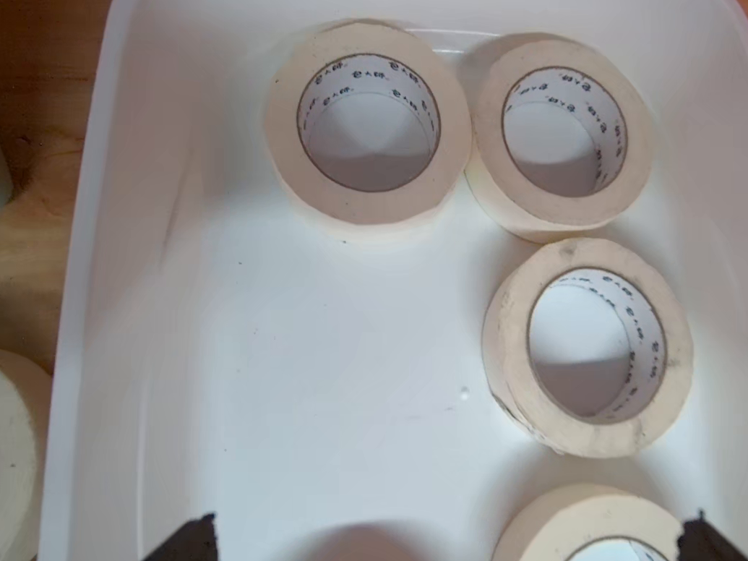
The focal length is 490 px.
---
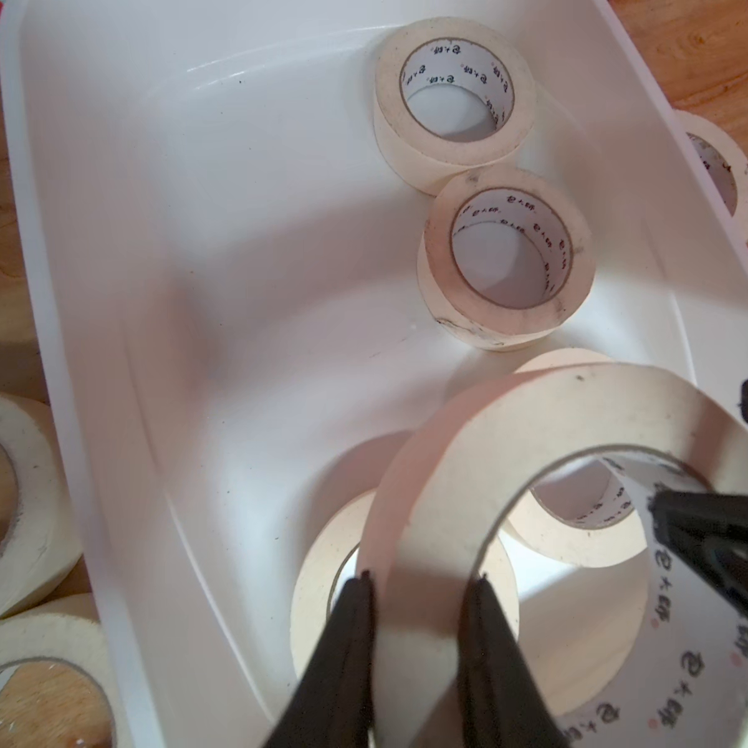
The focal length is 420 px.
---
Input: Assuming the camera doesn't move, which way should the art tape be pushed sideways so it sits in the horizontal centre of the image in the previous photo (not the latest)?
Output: left
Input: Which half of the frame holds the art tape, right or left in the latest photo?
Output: right
